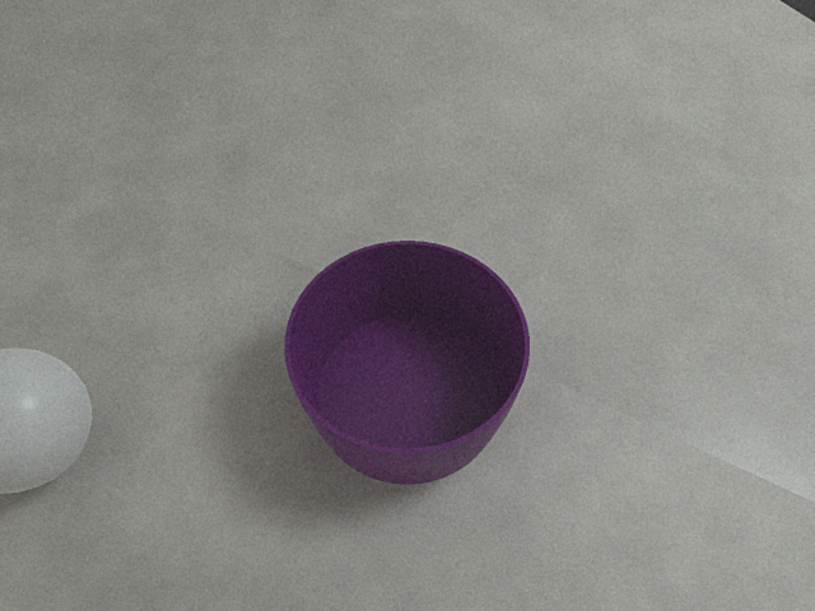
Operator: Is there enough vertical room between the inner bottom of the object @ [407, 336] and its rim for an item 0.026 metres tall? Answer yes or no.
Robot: yes
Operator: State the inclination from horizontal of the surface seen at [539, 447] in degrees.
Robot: 0
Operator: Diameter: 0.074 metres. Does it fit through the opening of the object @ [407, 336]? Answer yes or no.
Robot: yes
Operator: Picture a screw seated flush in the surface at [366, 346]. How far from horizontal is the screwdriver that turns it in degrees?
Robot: 90
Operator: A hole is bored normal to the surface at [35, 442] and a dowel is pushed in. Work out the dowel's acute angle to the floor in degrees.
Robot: 28
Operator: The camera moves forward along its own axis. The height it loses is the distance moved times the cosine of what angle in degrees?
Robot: 33
